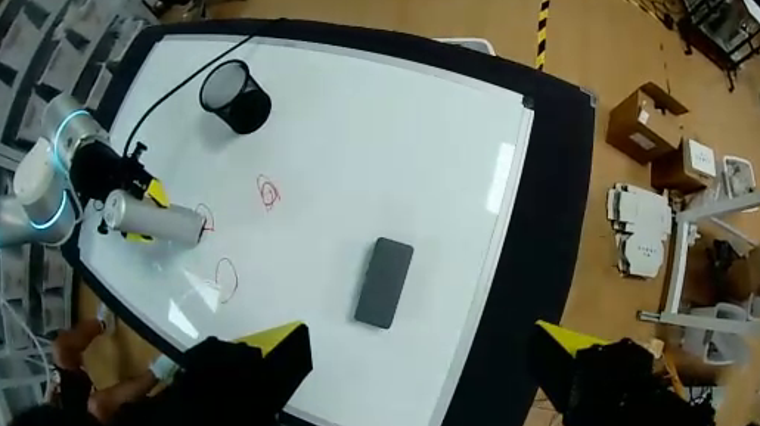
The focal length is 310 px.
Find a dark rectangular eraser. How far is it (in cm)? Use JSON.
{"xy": [387, 270], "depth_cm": 37.9}
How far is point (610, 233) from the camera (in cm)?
119.7
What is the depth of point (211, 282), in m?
0.410
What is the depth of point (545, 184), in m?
0.437
